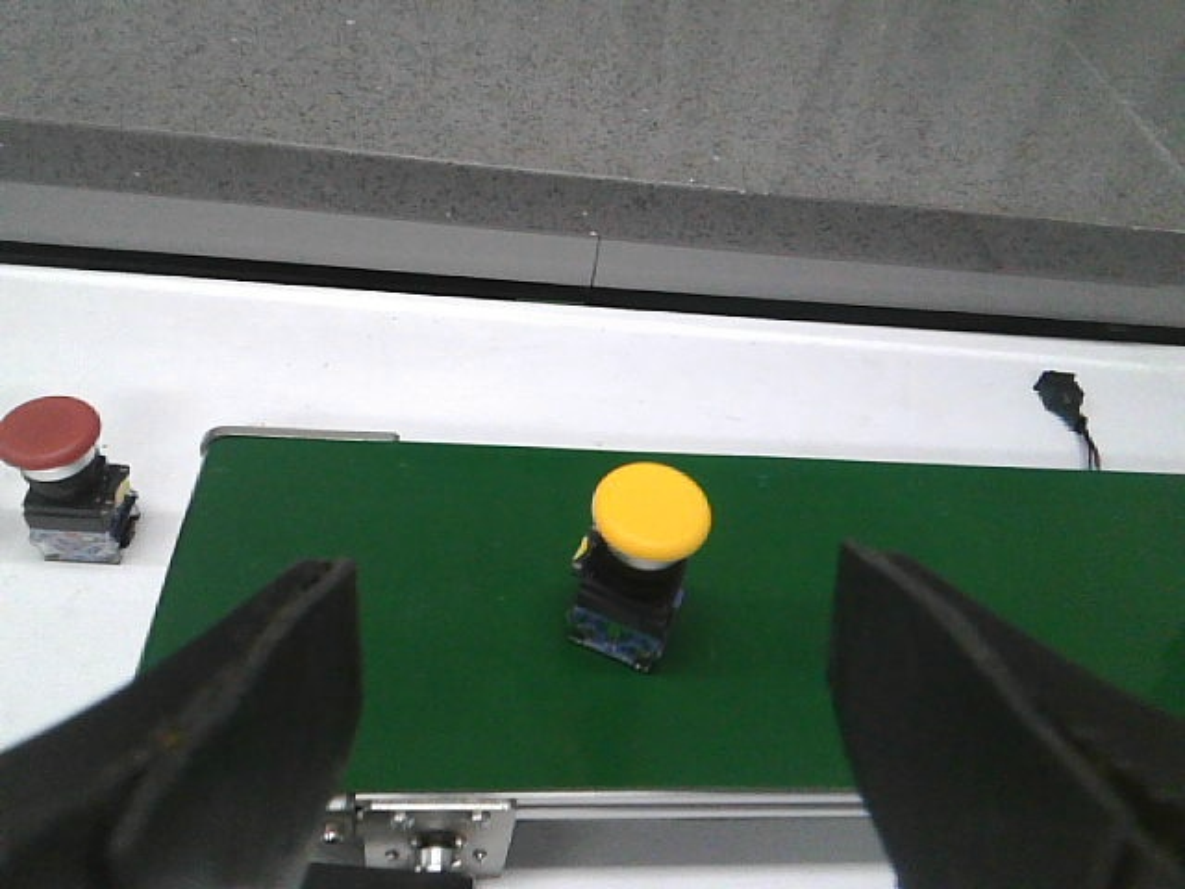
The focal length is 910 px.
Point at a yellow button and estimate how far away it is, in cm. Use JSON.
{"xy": [652, 513], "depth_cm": 29.1}
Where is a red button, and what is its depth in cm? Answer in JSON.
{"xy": [50, 430], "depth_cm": 36.7}
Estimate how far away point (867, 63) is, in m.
0.666
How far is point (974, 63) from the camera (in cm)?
69.1
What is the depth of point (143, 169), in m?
0.502
